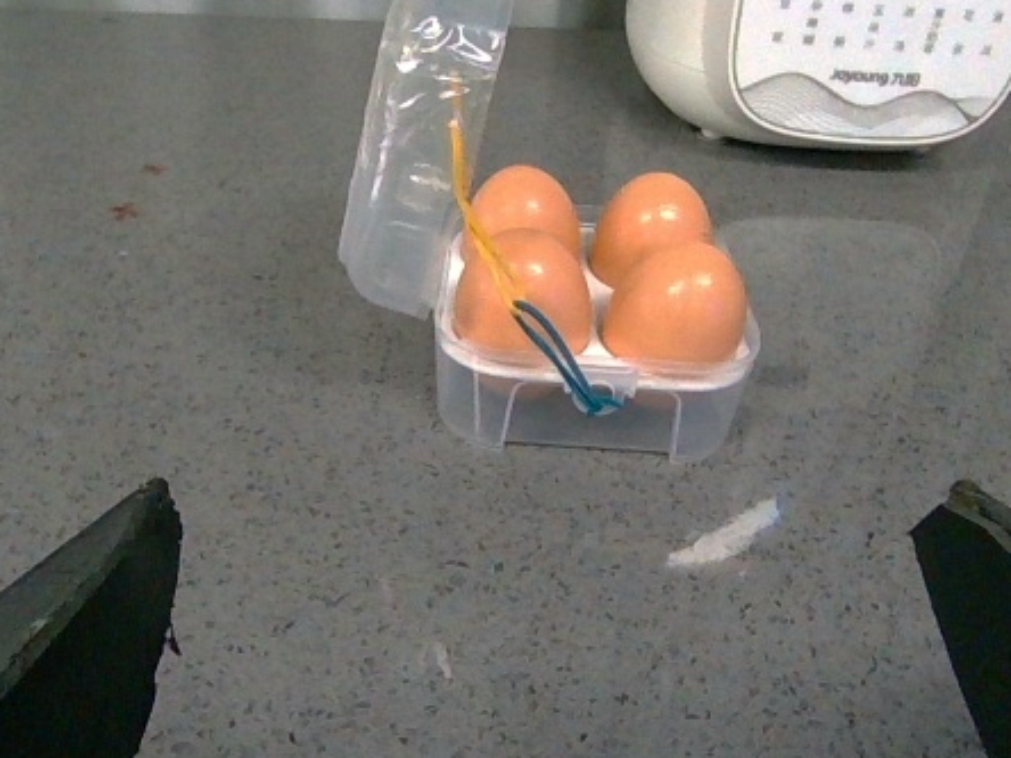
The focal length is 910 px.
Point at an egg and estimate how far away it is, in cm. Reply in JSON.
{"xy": [659, 212], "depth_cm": 29.8}
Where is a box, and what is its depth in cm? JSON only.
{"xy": [447, 26], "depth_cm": 21.3}
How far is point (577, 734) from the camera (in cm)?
19.6
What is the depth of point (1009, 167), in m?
0.507
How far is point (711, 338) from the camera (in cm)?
26.1
